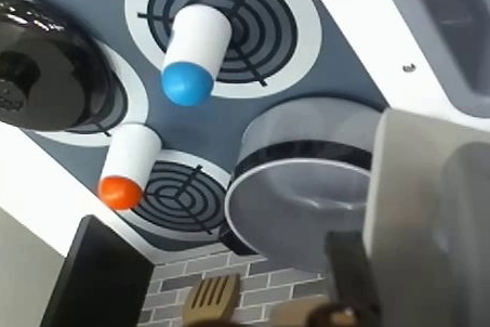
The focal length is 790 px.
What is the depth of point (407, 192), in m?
0.183
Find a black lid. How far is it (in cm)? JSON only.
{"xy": [3, 64], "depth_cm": 50.5}
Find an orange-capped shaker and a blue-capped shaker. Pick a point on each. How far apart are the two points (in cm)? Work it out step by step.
Orange-capped shaker: at (131, 161), depth ≈ 54.4 cm
Blue-capped shaker: at (198, 48), depth ≈ 45.0 cm
Gap in the image plane ≈ 8.4 cm
Depth gap = 54.4 − 45.0 = 9.4 cm
Total distance = √(gap in the image plane² + depth gap²) = √(8.4² + 9.4²) = 12.6 cm
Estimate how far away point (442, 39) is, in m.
0.464
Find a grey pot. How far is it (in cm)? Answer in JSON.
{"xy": [302, 195], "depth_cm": 58.6}
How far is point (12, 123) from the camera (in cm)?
55.2
